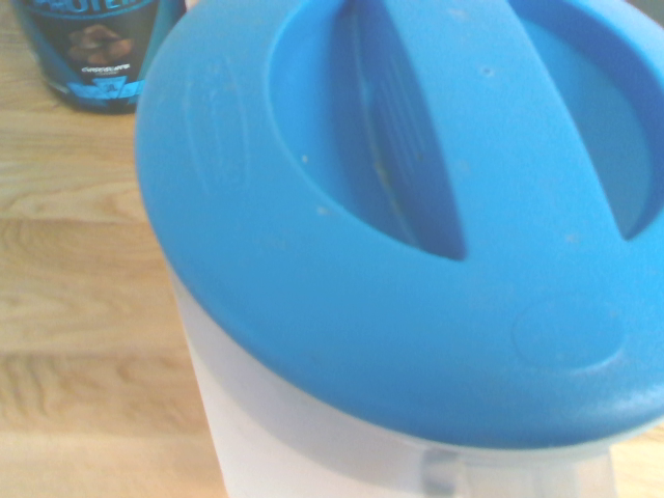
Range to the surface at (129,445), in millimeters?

Around 360 millimeters.

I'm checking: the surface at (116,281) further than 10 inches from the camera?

yep

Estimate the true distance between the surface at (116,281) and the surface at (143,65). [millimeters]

About 156 millimeters.

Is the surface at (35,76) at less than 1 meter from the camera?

yep

